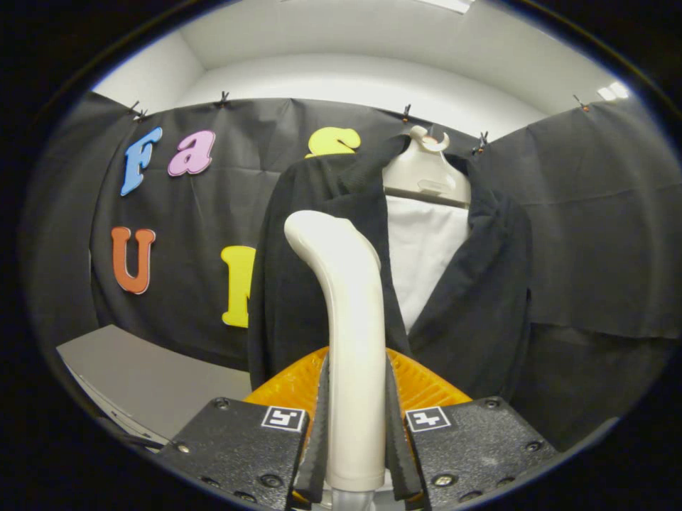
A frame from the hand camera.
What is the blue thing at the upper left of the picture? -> A letter F
Which lies at a shorter distance from the camera: the spot at (521, 314) or the garment steamer at (345, 333)? -> the garment steamer at (345, 333)
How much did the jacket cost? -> The photo can't tell me what the jacket cost.
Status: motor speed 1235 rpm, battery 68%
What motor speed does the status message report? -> The reported motor speed is 1235 rpm.
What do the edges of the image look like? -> The corners are black and the view is curved, as with a fisheye lens.
